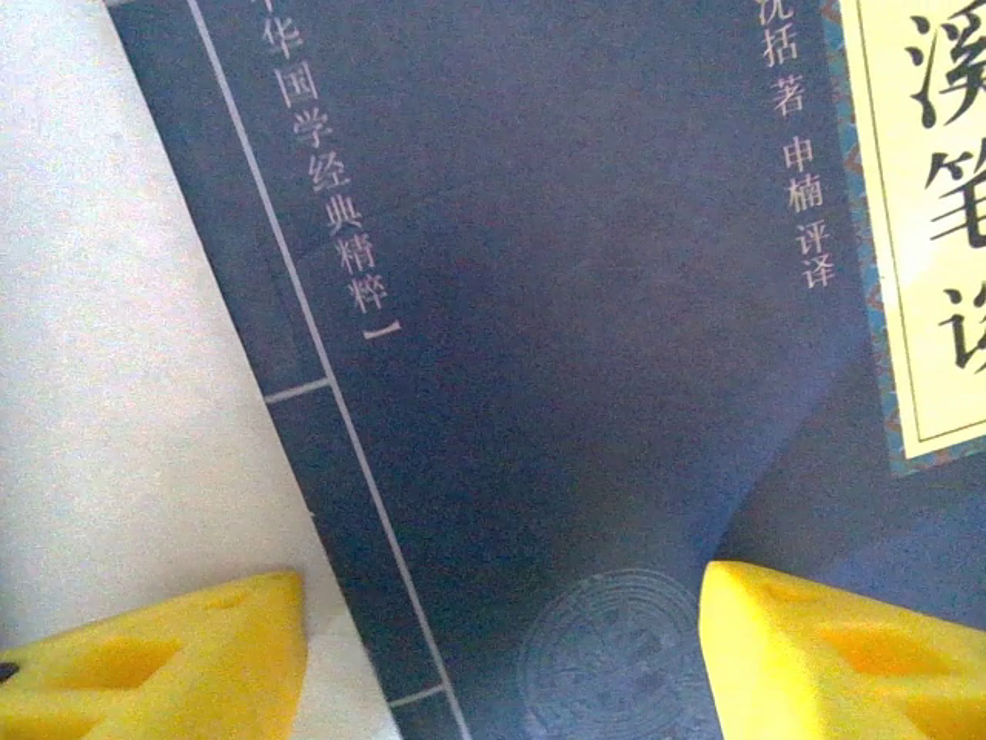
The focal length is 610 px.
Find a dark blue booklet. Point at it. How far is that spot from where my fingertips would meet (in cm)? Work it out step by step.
Where the fingertips would meet: at (503, 594), depth ≈ 9.4 cm
Dark blue booklet: at (543, 258), depth ≈ 7.8 cm
Ahead = object depth - fingertip depth = 7.8 - 9.4 = -1.6 cm
Right of the fingertips ≈ 0.5 cm
Down from the fingertips ≈ -4.9 cm
Distance = √(ahead² + right² + down²) = √((-1.6)² + 0.5² + (-4.9)²) = 5.2 cm
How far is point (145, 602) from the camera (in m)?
0.087
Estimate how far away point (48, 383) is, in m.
0.079
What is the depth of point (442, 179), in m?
0.074
